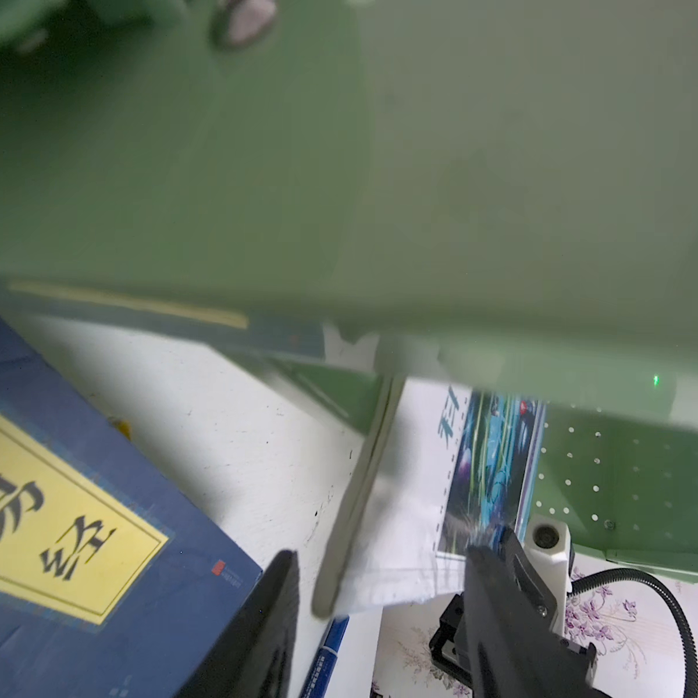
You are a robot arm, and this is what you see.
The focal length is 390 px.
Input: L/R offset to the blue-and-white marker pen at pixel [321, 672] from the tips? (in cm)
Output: 5.9 cm left
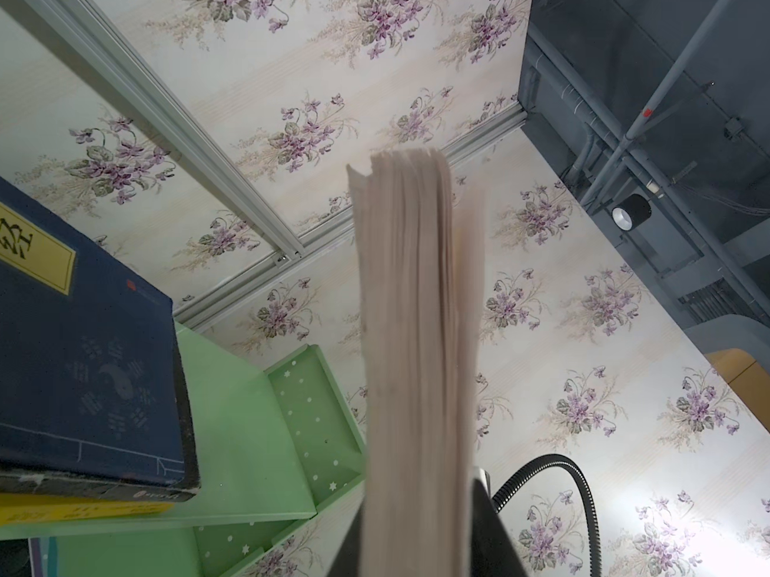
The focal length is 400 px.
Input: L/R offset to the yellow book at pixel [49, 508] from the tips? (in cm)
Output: 17.6 cm left
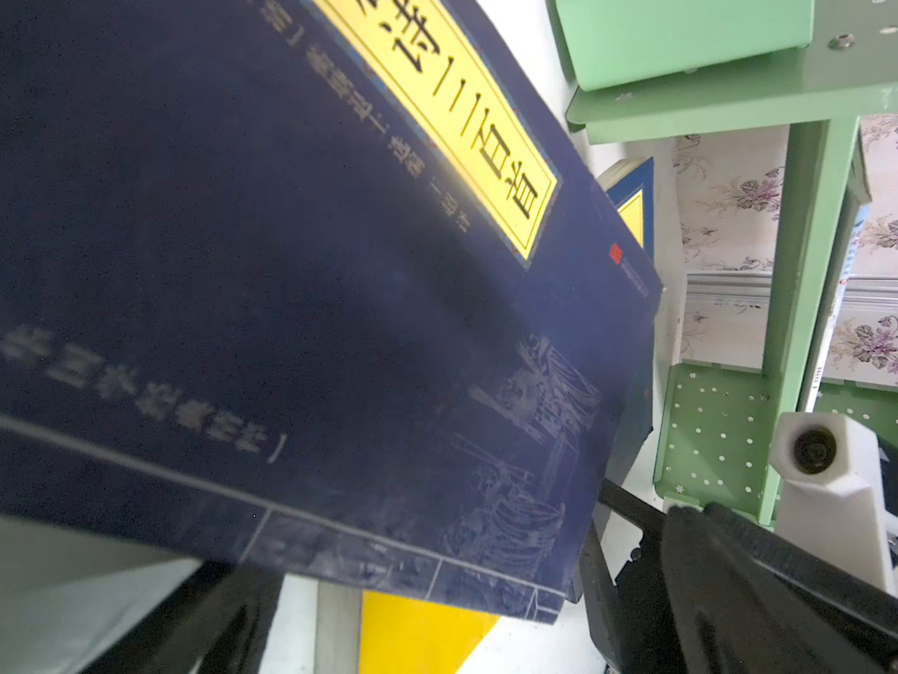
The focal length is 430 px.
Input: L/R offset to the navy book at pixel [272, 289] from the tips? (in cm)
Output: 3.5 cm left
